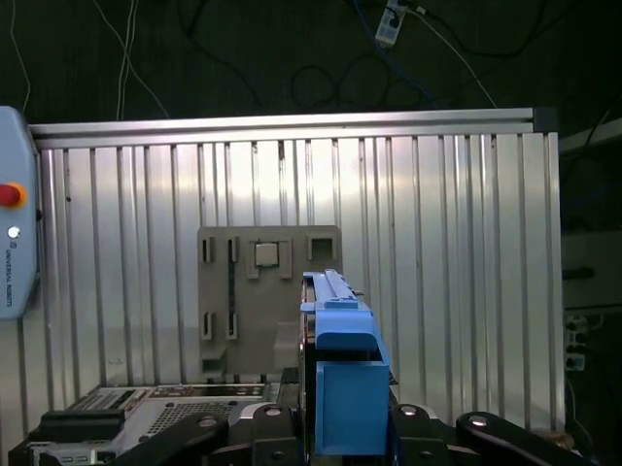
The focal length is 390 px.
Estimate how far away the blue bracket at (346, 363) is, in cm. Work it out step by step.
Physical size ≈ 2.1 cm
Endpoints: (316, 366), (388, 359)
Size in the image = sqrt((388 - 316)^2 + (366 - 359)^2) = 72 px
Depth = focal length * physical size / size in the image = 390 * 2.1 / 72 = 11.4 cm
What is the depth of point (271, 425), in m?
0.103
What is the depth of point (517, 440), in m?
0.103
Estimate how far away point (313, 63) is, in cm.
140.9
